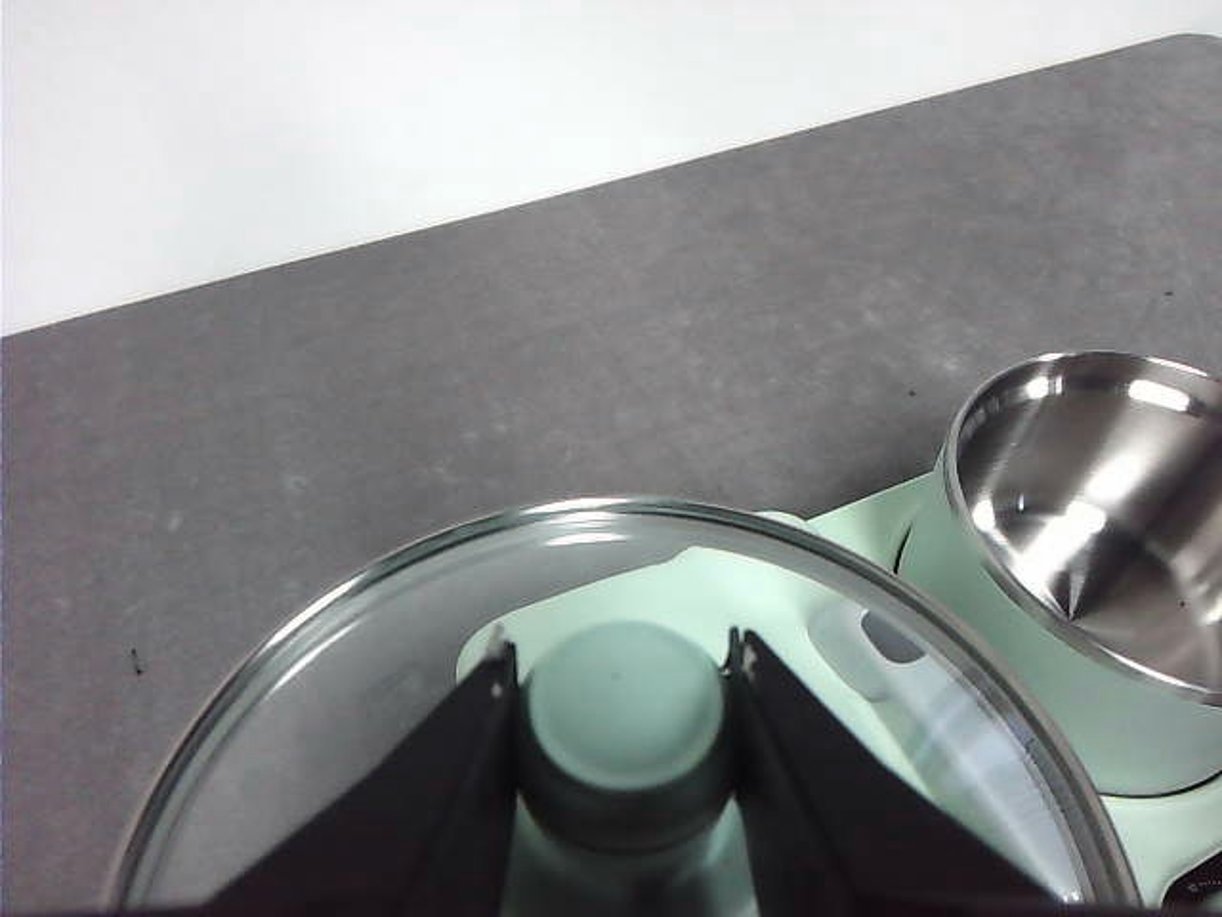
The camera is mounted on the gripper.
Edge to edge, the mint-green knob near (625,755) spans 26 millimeters.
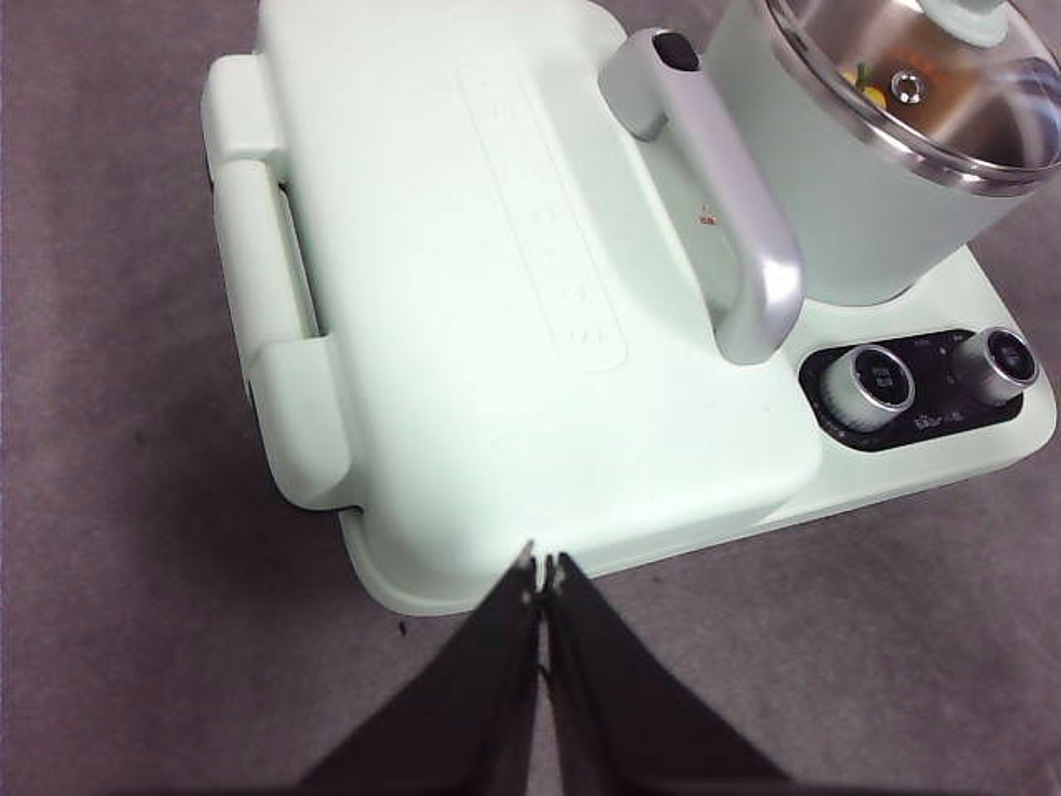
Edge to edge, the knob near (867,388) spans 38 millimeters.
